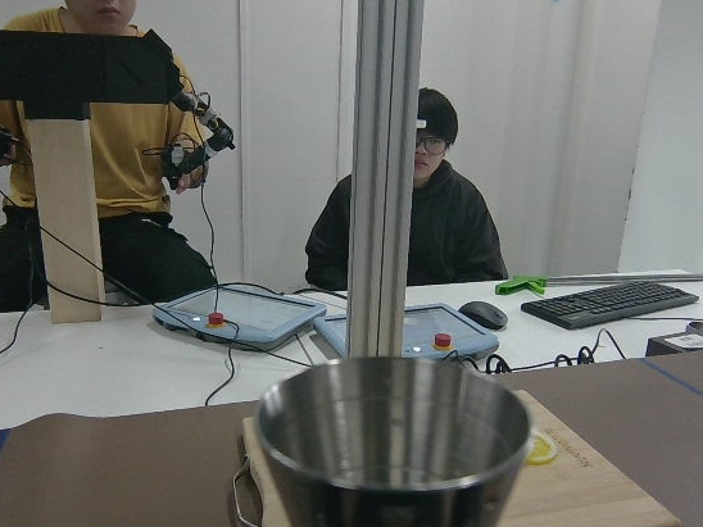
Which object lies further away from the lens, the spot at (x=196, y=380) or the spot at (x=166, y=22)?
That's the spot at (x=166, y=22).
The spot at (x=268, y=216) — depth?
About 2.59 m from the camera.
I need the actual distance from the spot at (x=166, y=22) to the spot at (x=196, y=380), not the on-screen one.
Just about 1.77 m.
Report the depth value at the spot at (x=592, y=195).
It's roughly 2.48 m from the lens.
Is the spot at (x=670, y=9) nearer than 1.1 m to the camera or not?
no
What's the distance to the spot at (x=495, y=236) from the camera position?
1.82 m, roughly.
What is the distance between the camera and the spot at (x=662, y=50)?
Roughly 2.21 m from the viewpoint.
